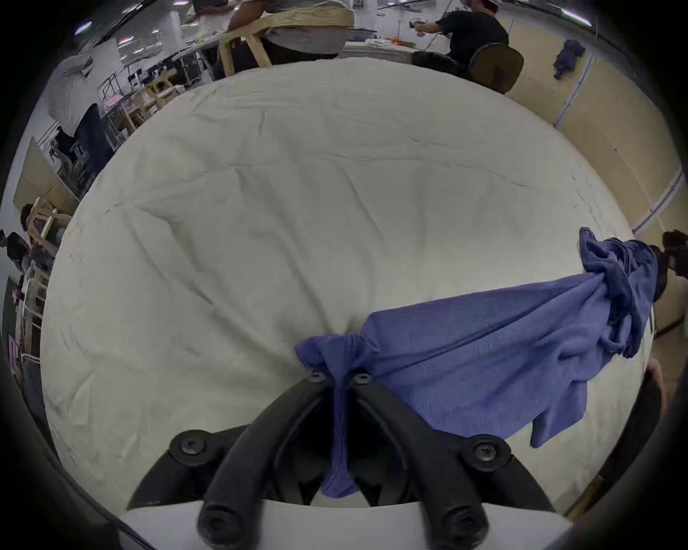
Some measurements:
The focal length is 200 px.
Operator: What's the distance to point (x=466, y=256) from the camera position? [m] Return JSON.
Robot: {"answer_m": 0.128}
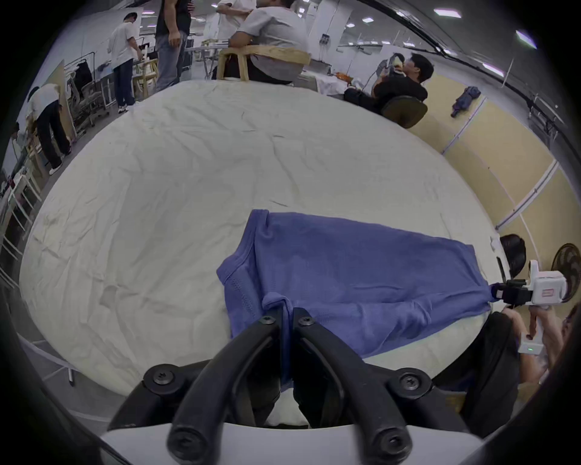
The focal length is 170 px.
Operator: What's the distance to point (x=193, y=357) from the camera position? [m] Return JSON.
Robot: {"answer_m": 0.112}
